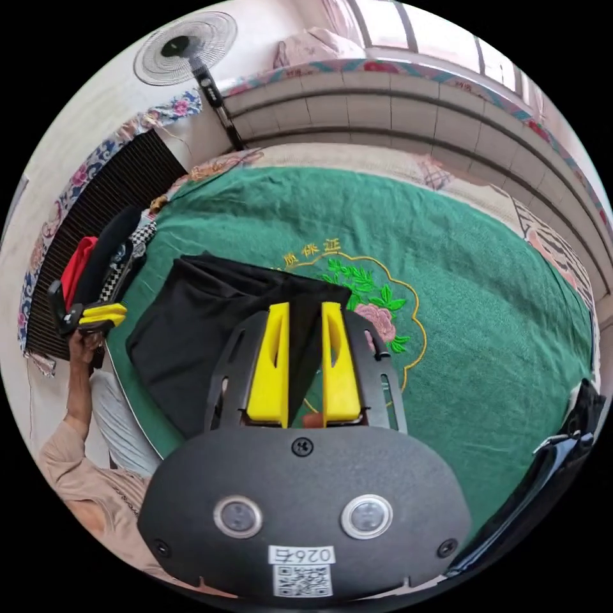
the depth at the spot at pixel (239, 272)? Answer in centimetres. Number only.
36.5
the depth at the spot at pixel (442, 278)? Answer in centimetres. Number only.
29.0
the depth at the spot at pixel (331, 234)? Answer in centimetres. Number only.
37.8
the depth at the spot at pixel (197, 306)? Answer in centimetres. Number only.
36.0
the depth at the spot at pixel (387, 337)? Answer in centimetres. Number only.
28.3
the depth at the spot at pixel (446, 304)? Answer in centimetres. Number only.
27.2
